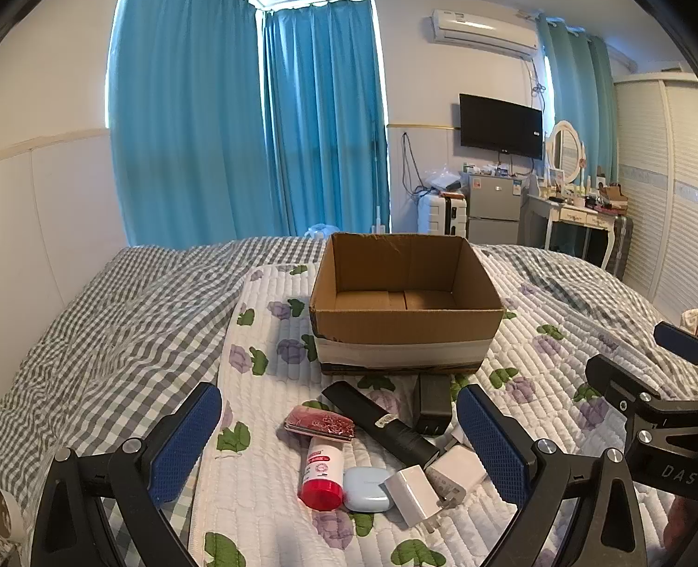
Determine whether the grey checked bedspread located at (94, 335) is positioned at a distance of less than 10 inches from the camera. no
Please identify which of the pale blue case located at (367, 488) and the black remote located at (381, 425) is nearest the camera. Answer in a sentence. In this photo, of the pale blue case located at (367, 488) and the black remote located at (381, 425), the one closer to the camera is the pale blue case.
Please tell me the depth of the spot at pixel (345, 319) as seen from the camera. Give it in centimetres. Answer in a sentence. The spot at pixel (345, 319) is at a depth of 29.1 centimetres.
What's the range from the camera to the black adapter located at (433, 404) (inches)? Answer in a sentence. The black adapter located at (433, 404) is at a depth of 10.9 inches.
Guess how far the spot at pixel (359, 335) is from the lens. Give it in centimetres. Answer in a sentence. The spot at pixel (359, 335) lies at roughly 30.0 centimetres from the camera.
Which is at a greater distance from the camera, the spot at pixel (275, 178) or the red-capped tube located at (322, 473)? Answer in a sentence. Of the pair the spot at pixel (275, 178) and the red-capped tube located at (322, 473), the one farther out is the spot at pixel (275, 178).
